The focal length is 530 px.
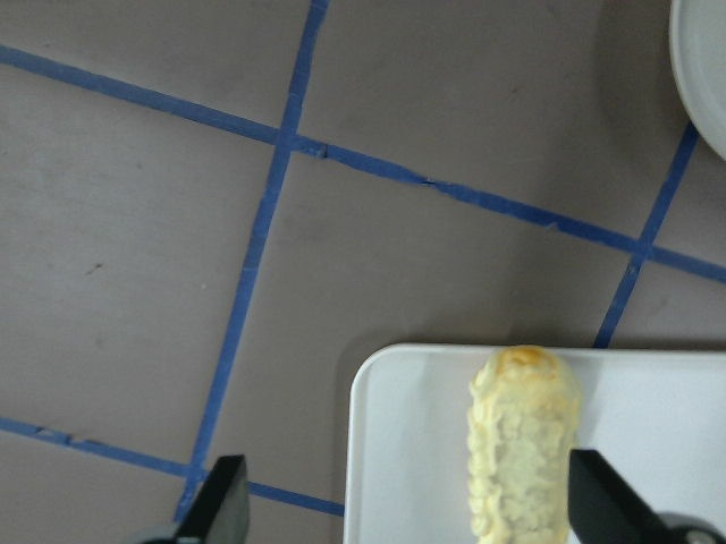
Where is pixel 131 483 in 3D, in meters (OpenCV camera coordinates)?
(-0.163, 0.147, 0.367)

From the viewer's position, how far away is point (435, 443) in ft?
1.184

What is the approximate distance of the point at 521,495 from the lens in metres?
0.319

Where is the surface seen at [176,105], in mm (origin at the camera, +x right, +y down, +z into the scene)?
(-111, -97, 309)

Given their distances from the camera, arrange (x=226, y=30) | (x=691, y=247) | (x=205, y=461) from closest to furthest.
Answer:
(x=226, y=30)
(x=691, y=247)
(x=205, y=461)

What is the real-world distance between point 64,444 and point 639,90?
43.4 centimetres

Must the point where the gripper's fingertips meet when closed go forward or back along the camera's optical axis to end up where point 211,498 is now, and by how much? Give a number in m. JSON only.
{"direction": "back", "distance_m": 0.040}

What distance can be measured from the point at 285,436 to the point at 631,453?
239mm

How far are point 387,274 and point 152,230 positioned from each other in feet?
0.486

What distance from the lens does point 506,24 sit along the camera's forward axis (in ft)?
0.988

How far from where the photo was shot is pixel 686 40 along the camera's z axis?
293 millimetres

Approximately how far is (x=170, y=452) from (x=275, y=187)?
197 millimetres

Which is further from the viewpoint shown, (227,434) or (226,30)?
(227,434)

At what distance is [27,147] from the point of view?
0.313m

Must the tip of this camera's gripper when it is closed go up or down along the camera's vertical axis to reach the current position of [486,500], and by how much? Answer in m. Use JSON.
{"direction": "down", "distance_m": 0.084}

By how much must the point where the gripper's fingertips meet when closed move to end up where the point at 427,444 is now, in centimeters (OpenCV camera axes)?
(3.0, 6.1, 20.1)

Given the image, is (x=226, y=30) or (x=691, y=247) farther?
(x=691, y=247)

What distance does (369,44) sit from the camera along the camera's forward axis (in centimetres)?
30.3

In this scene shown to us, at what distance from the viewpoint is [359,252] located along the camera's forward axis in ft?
1.086

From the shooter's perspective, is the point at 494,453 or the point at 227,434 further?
the point at 227,434

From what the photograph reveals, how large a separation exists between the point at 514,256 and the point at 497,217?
0.092 feet

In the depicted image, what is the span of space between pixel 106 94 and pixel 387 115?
6.47 inches

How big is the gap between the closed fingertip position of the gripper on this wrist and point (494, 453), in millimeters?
178

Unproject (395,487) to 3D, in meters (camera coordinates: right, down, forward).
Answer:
(0.021, 0.151, 0.367)

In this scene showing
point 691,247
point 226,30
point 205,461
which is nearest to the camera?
point 226,30

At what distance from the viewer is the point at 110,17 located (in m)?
0.297

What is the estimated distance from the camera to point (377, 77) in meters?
0.307
